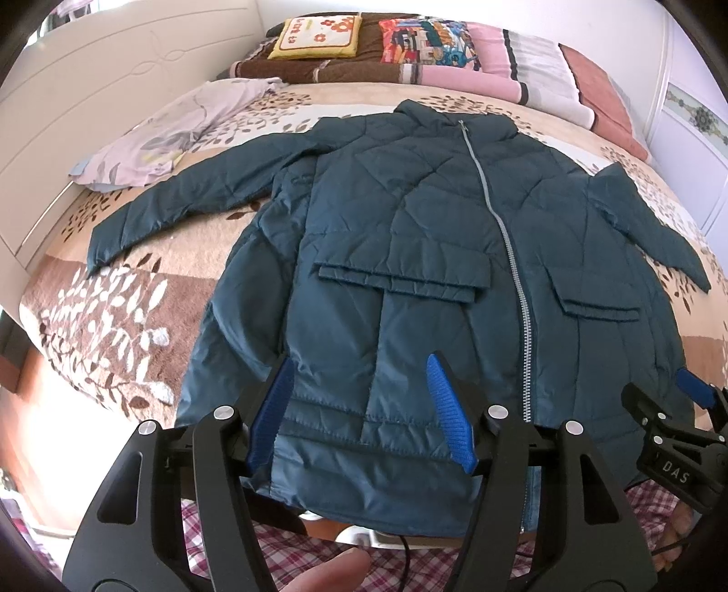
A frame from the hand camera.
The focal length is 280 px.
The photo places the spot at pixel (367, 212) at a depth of 25.4 cm.
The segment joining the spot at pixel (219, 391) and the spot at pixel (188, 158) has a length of 53.0 cm.
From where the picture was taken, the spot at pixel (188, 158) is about 45.6 cm away.
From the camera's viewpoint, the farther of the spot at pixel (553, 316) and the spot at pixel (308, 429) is the spot at pixel (553, 316).
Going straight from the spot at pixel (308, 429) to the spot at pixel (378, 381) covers 5.5 cm.
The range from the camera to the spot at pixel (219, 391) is 15.9 cm.
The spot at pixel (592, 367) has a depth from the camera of 16.4 cm.
